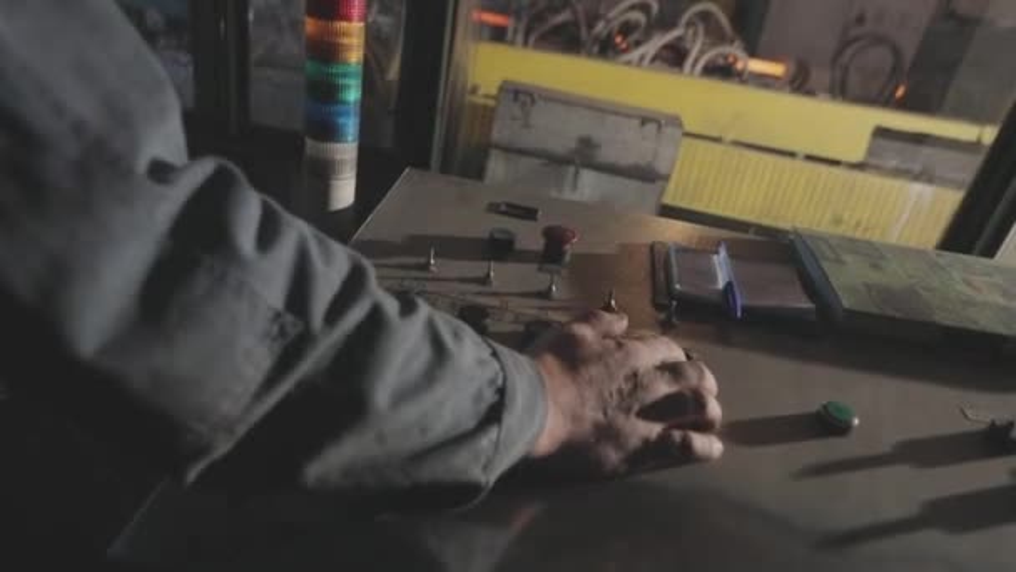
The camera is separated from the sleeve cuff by 71 cm.
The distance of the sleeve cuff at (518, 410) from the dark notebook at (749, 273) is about 48 cm.
